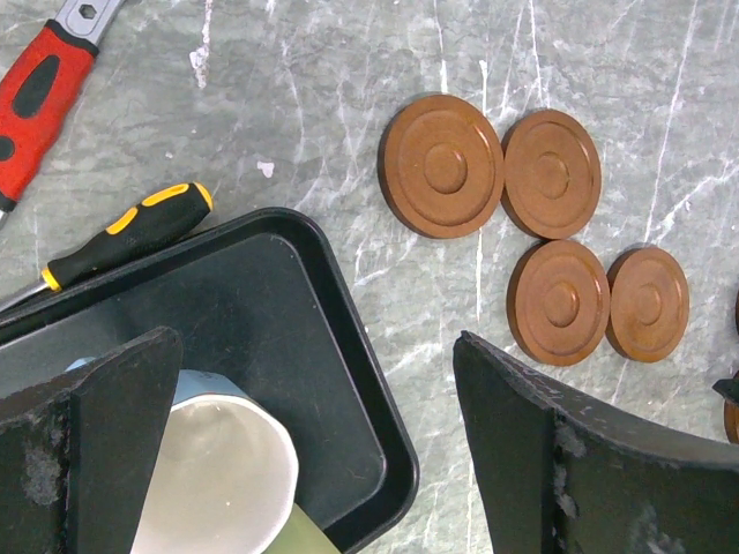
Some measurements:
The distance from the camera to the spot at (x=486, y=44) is 41.8 centimetres.
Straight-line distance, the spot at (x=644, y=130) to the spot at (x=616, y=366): 22.9 centimetres.
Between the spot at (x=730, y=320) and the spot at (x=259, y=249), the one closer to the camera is the spot at (x=259, y=249).
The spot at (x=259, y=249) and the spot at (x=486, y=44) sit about 25.7 centimetres from each other.
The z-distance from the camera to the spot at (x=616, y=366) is 48.4 centimetres.
